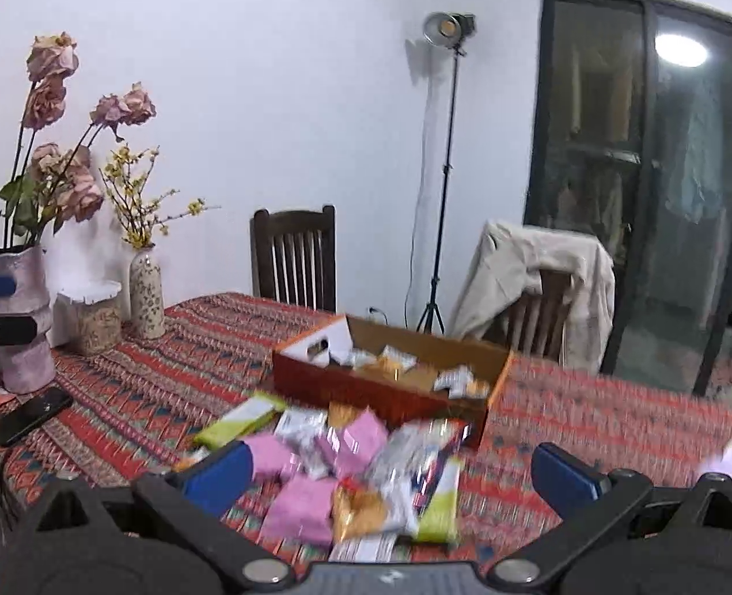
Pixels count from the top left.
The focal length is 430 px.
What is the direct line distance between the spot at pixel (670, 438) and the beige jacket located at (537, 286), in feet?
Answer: 3.0
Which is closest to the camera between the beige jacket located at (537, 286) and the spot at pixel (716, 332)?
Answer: beige jacket located at (537, 286)
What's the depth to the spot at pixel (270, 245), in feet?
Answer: 4.1
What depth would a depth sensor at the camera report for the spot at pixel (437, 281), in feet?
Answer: 7.0
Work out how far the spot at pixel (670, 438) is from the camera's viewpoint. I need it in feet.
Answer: 1.7
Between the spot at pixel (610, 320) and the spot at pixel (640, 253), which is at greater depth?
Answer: spot at pixel (640, 253)
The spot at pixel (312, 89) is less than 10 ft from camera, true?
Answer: Yes.
